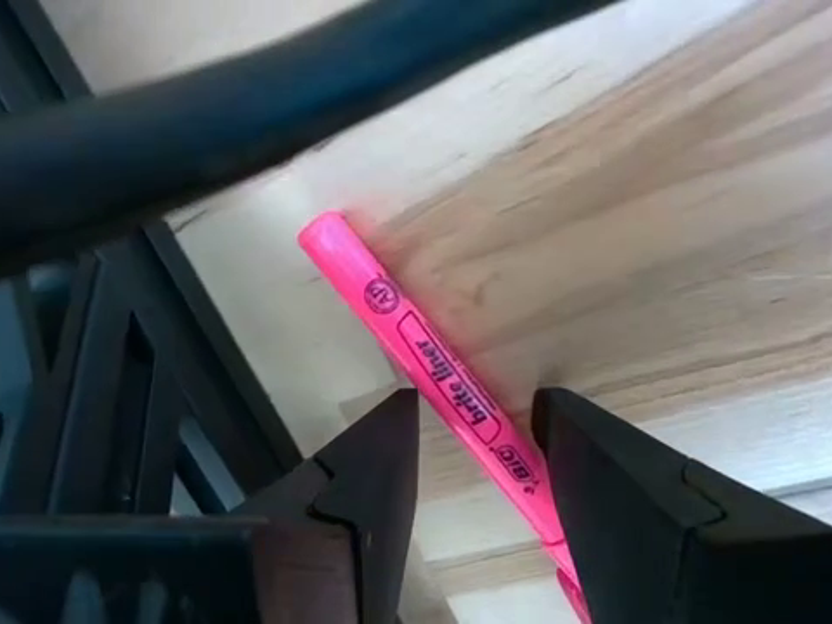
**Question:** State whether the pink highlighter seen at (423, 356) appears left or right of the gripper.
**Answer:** left

